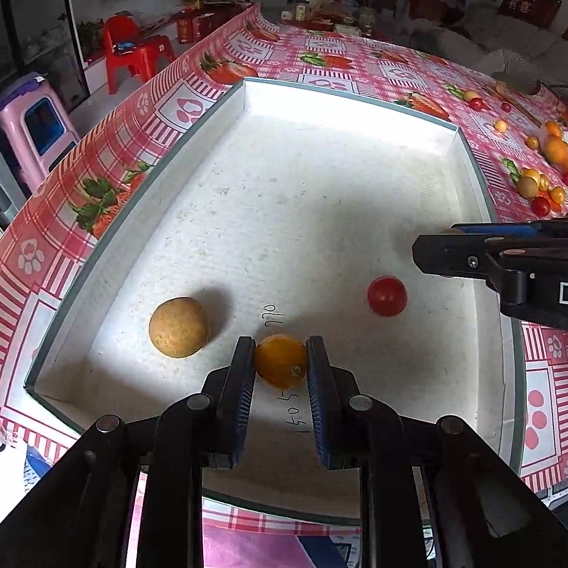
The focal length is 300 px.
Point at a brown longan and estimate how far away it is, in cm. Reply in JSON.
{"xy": [179, 326], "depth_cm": 11.3}
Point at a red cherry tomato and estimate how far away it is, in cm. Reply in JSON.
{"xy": [386, 295], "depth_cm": 14.0}
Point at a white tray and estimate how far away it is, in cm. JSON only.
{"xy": [351, 101], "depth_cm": 23.3}
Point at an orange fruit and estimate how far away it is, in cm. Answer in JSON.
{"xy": [281, 360], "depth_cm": 11.0}
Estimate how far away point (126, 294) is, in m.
0.145
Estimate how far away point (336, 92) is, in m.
0.232
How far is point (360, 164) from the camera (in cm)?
21.9
